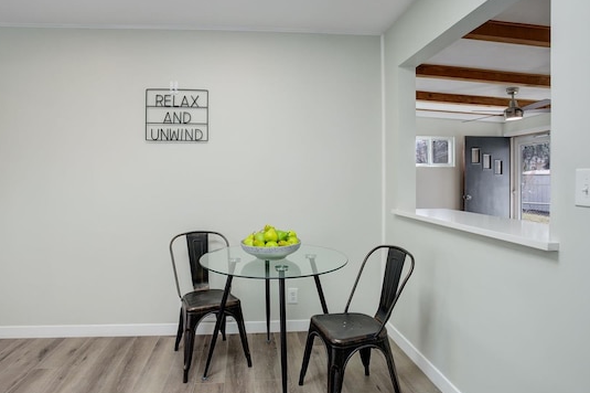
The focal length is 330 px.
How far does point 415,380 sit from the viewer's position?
7.12ft

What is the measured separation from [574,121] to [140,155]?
8.57 ft

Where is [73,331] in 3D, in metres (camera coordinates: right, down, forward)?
(-1.78, 1.08, 2.58)

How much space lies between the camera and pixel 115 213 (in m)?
2.58

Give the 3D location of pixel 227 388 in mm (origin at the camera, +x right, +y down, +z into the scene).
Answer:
(-409, 1147, 2007)

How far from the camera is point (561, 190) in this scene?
131 centimetres

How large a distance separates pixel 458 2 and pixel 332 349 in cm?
195

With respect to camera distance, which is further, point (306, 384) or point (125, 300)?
point (125, 300)

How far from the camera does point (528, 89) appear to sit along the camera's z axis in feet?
15.1

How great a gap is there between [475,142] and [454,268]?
4726 millimetres

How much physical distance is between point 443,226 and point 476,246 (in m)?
0.29

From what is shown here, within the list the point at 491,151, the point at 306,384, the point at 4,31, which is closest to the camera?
the point at 306,384

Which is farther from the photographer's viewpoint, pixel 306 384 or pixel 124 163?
pixel 124 163

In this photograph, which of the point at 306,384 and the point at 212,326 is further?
the point at 212,326

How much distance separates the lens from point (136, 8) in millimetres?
2256

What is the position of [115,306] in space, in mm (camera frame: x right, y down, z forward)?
(-1457, 884, 2618)

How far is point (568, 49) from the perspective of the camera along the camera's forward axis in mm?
1250

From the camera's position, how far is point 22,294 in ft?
8.32

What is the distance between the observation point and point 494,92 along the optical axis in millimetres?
4668

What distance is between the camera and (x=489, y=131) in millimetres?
6211

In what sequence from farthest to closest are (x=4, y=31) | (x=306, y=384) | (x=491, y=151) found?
1. (x=491, y=151)
2. (x=4, y=31)
3. (x=306, y=384)

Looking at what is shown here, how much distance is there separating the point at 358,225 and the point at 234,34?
1880 millimetres

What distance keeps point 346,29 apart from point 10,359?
350 centimetres
